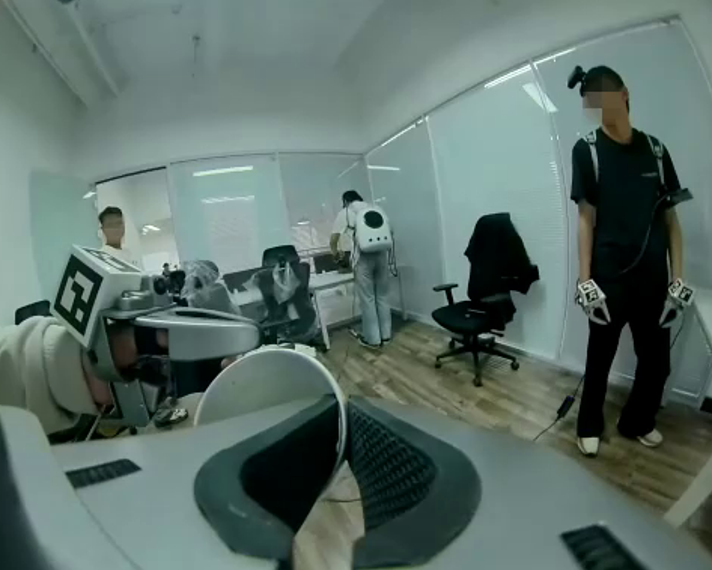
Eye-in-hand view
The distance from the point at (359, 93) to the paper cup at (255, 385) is 370 centimeters.
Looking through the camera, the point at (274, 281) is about 187 centimeters away.
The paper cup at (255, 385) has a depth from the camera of 12 centimeters.
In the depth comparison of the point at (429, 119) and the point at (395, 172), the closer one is the point at (429, 119).
